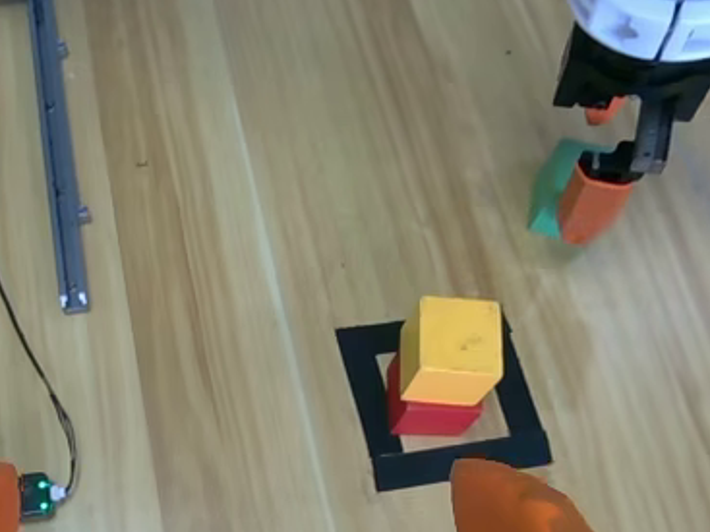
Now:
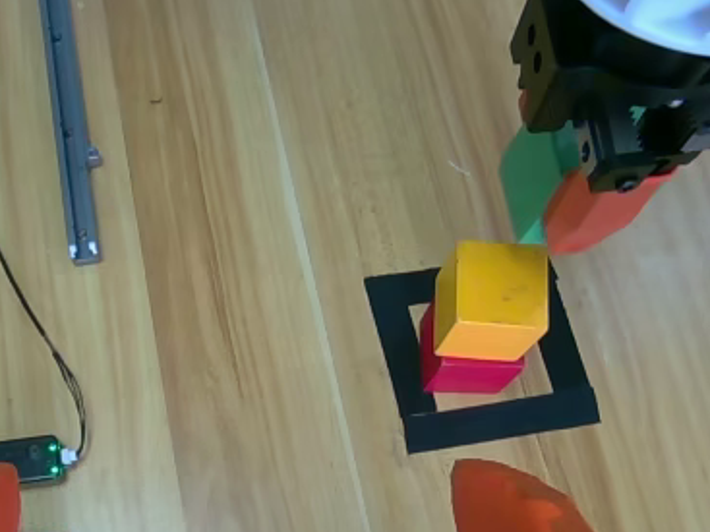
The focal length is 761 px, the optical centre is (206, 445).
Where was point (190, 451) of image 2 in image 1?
[173, 489]
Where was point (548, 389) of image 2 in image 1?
[505, 432]
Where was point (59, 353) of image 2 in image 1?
[53, 392]
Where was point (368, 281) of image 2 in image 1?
[339, 332]
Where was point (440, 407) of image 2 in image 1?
[406, 448]
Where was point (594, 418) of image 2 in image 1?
[547, 459]
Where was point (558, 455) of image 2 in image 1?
hidden
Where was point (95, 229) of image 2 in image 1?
[85, 280]
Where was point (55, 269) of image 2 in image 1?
[46, 317]
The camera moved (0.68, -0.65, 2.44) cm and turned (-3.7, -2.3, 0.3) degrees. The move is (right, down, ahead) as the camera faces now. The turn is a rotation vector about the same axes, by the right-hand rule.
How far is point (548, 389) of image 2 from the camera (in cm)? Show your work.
Same point in image 1: (505, 432)
Lens distortion: small
With the camera's turn undone = (505, 432) rotated by (3.7, 2.3, -0.3) degrees = (542, 380)
Disparity in y = 380 - 389 = -9 px, too small to triangulate
Depth by eye ≈ 39.7 cm
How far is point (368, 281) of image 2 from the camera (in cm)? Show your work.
Same point in image 1: (339, 332)
Lens distortion: small
With the camera's turn undone = (339, 332) rotated by (3.7, 2.3, -0.3) degrees = (372, 279)
Disparity in x = 372 - 368 = 4 px, too small to triangulate
Depth by eye ≈ 41.7 cm
